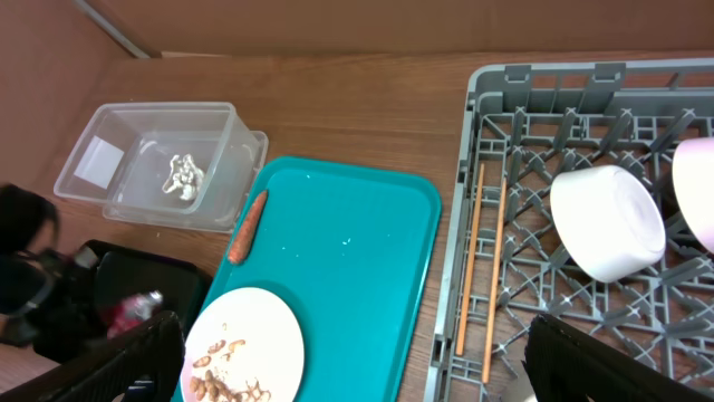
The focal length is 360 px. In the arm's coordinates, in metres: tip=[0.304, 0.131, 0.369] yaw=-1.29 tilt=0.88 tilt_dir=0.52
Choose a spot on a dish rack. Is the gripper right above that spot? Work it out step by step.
Dish rack: pixel (648, 310)
Going straight down, the gripper lands at: (438, 352)
Error right in the picture ≈ 0.209 m
Error up in the picture ≈ 0.040 m
Picture right, in the arm's axes = (cos(yaw), sin(yaw)) = (cos(-1.29), sin(-1.29)) = (0.277, -0.961)
Picture up, in the arm's axes = (-sin(yaw), cos(yaw)) = (0.961, 0.277)
Move = error right · picture right + error up · picture up = 0.209 · (0.277, -0.961) + 0.040 · (0.961, 0.277) = (0.096, -0.190) m
Goal = tip + move = (0.304, 0.131) + (0.096, -0.190) = (0.400, -0.059) m
Length of the move = √(0.096² + (-0.190)²) = 0.213 m
Lined up (within 0.02 m)? 0.213 ≥ 0.02, so no
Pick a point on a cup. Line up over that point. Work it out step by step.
Cup: pixel (606, 212)
Going straight down, the gripper lands at: (438, 352)
Error right in the picture ≈ 0.161 m
Error up in the picture ≈ 0.116 m
Picture right, in the arm's axes = (cos(yaw), sin(yaw)) = (cos(-1.29), sin(-1.29)) = (0.277, -0.961)
Picture up, in the arm's axes = (-sin(yaw), cos(yaw)) = (0.961, 0.277)
Move = error right · picture right + error up · picture up = 0.161 · (0.277, -0.961) + 0.116 · (0.961, 0.277) = (0.156, -0.123) m
Goal = tip + move = (0.304, 0.131) + (0.156, -0.123) = (0.460, 0.008) m
Length of the move = √(0.156² + (-0.123)²) = 0.199 m
Lined up before the move (within 0.02 m)? 0.199 ≥ 0.02, so no
